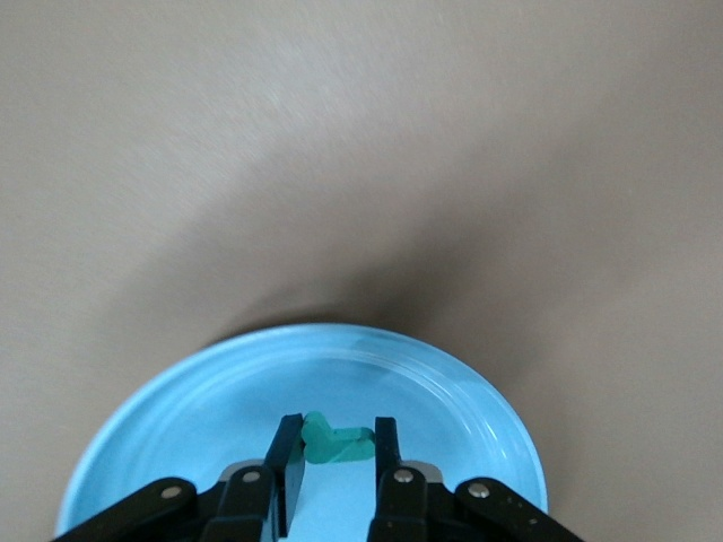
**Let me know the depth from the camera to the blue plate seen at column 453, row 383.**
It's about 18.0 centimeters away.

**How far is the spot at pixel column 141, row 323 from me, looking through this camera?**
It's roughly 17.5 centimeters from the lens.

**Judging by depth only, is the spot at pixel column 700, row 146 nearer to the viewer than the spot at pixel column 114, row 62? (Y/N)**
N

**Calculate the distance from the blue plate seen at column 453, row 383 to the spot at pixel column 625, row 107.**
That's roughly 13.7 centimeters.

